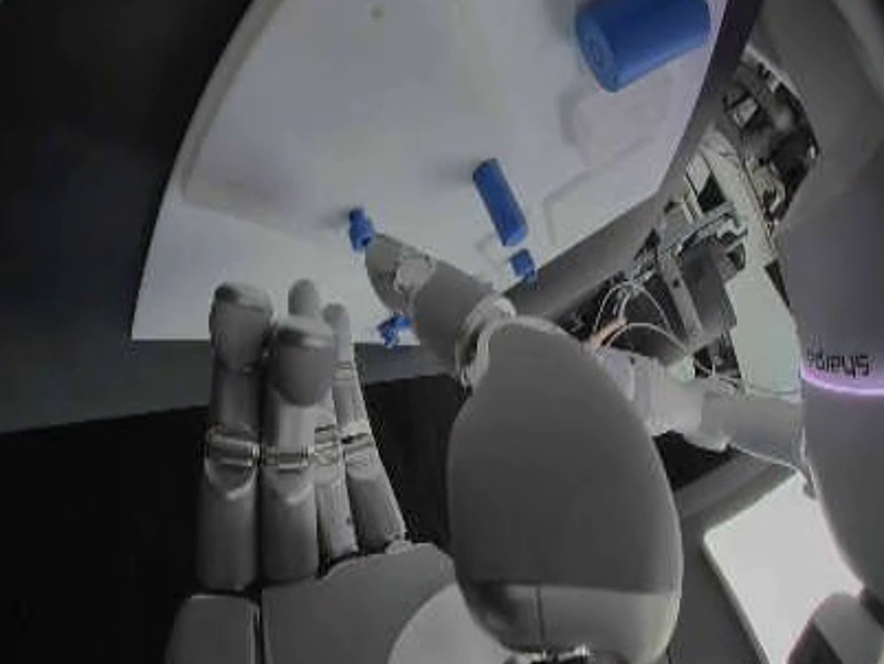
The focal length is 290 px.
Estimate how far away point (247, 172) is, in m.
0.094
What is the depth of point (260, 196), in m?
0.108
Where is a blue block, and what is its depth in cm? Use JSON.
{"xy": [491, 181], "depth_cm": 14.0}
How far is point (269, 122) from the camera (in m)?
0.081
